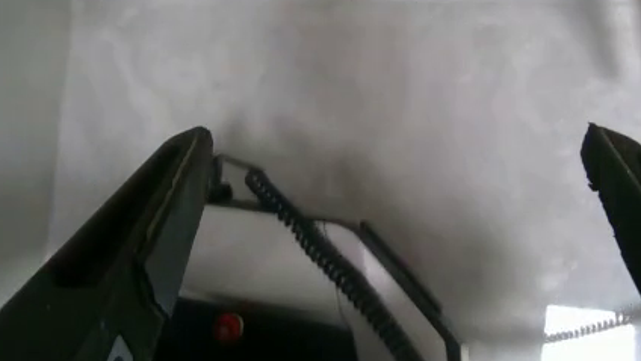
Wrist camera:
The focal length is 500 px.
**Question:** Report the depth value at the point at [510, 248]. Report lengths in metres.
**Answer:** 0.673 m

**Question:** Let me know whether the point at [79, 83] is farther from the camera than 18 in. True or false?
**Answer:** true

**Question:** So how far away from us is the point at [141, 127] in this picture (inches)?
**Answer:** 33.9 in

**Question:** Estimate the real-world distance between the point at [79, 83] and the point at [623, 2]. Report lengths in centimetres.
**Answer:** 89.2 cm

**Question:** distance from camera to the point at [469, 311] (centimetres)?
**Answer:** 69.2 cm

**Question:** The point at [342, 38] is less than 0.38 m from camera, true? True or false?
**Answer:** false

